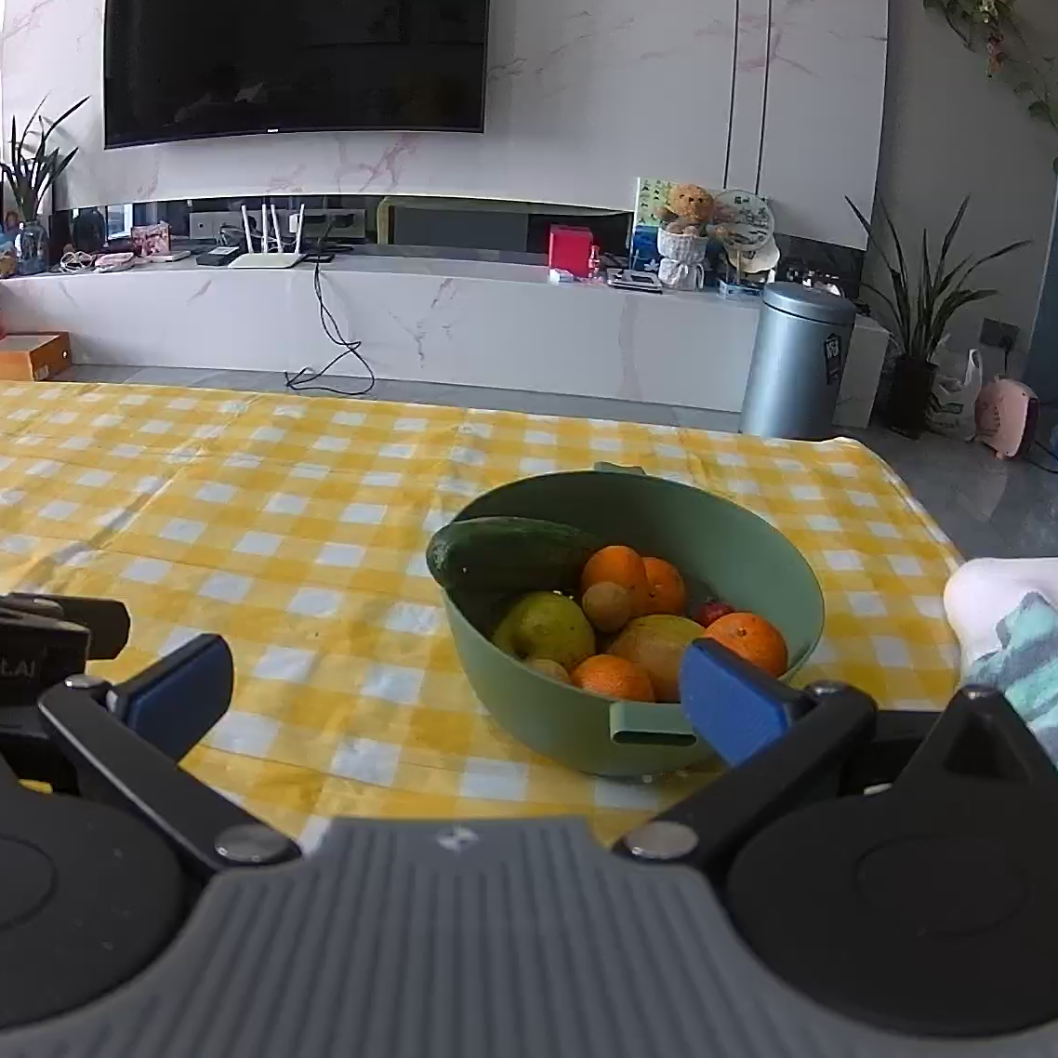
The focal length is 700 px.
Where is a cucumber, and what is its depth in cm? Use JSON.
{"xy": [487, 552], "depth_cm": 30.7}
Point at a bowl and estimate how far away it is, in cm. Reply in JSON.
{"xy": [725, 548], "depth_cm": 38.9}
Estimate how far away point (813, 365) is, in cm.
149.1
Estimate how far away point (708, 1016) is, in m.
0.04
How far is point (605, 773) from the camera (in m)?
0.30
